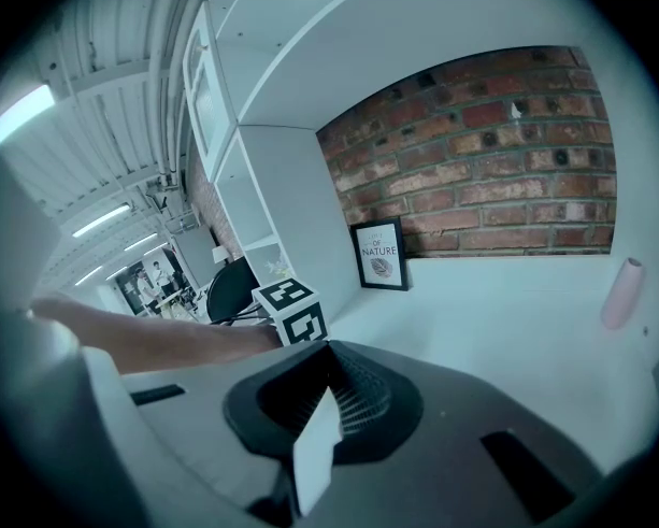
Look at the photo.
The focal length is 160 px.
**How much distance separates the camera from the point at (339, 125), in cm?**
40.6 centimetres

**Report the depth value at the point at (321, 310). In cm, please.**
19.2 centimetres

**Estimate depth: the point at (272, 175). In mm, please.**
307 millimetres

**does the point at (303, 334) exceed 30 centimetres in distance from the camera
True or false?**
false

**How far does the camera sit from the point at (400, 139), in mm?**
334 millimetres

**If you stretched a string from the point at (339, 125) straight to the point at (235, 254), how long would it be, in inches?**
70.1 inches

